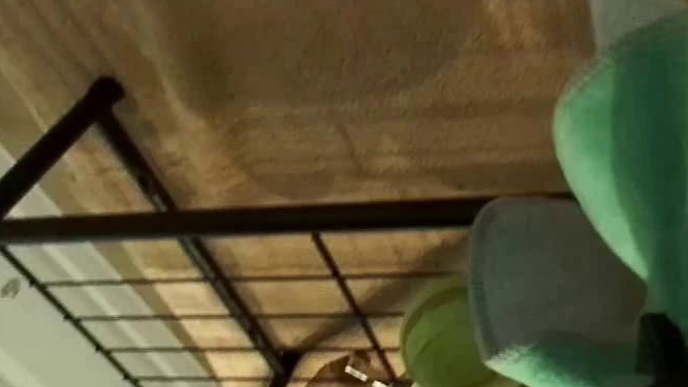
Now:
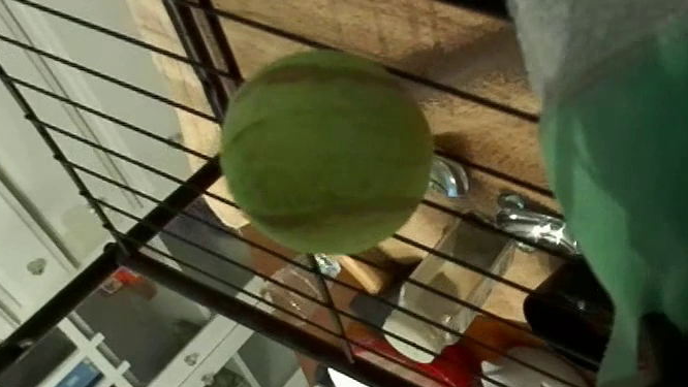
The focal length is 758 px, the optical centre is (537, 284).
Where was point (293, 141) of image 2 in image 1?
[462, 337]
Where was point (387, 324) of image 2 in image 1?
out of view
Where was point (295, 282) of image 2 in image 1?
out of view
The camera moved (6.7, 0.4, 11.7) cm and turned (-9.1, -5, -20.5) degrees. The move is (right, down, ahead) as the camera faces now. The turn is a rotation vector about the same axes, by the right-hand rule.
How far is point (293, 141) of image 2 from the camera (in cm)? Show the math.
Same point in image 1: (462, 337)
Lens distortion: small
Corrected for the turn = (462, 337) rotated by (9.1, 5, 20.5) degrees = (535, 201)
Shift in x = 535 - 293 = 242 px
Pixels from centre = 535 - 537 = -2 px
Depth = (focal length * move right - pixels from centre * move ahead) / shift = (758 * 6.7 - (-2) * 11.7) / 242 = (5078.6 - (-23.4)) / 242 = 5102 / 242 = 21.1 cm
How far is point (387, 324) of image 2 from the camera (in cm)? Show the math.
Same point in image 1: out of view, so can't triangulate
Estimated depth ≈ 49.3 cm
